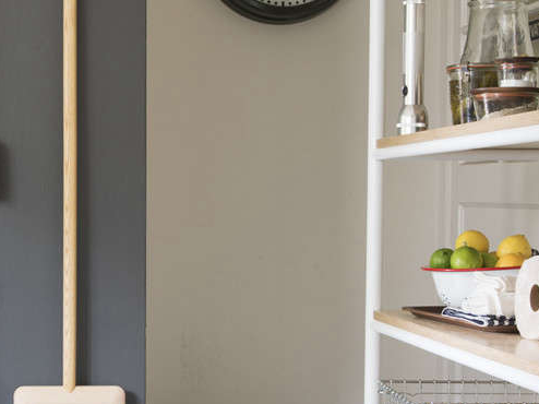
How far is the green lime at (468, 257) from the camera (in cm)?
203.3
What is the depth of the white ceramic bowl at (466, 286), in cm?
204.3
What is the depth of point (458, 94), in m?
2.057
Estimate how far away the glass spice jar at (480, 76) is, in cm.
201.8
